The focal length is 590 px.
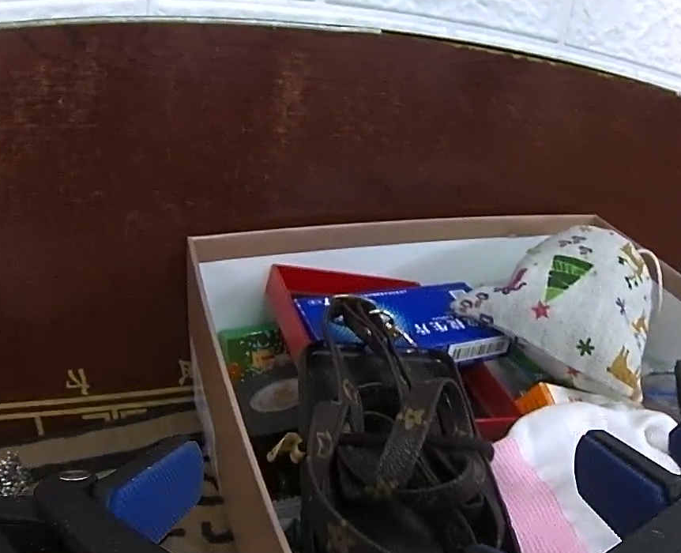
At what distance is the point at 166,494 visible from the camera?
11.5 cm

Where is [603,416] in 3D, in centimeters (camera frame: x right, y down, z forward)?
(12.3, 6.5, 25.2)

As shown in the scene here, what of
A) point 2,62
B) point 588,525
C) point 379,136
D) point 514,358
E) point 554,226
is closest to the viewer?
point 588,525

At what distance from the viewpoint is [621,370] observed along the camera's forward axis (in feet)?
0.872

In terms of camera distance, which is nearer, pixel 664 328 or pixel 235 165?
pixel 235 165

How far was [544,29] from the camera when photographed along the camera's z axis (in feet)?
1.296

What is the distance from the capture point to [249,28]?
0.955ft

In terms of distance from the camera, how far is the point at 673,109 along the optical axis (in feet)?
1.389

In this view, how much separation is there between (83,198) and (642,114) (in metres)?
0.403

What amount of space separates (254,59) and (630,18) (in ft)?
1.065

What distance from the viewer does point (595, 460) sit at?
0.121 metres

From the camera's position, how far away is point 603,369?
26.9 cm

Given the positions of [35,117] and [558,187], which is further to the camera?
[558,187]

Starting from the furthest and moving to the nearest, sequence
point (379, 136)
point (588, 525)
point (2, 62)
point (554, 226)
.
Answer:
1. point (554, 226)
2. point (379, 136)
3. point (2, 62)
4. point (588, 525)

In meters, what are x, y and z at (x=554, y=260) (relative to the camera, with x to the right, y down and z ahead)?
(0.119, -0.010, 0.317)

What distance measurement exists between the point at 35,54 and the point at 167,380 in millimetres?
212

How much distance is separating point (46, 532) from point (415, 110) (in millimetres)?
312

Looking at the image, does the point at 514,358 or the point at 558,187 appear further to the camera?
the point at 558,187

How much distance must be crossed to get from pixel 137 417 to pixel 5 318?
10.8 cm

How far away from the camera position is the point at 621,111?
403 mm

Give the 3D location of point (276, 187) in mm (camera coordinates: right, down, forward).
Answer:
(-37, -51, 337)

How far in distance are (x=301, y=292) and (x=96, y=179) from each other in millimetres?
135

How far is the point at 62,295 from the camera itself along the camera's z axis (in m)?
0.316
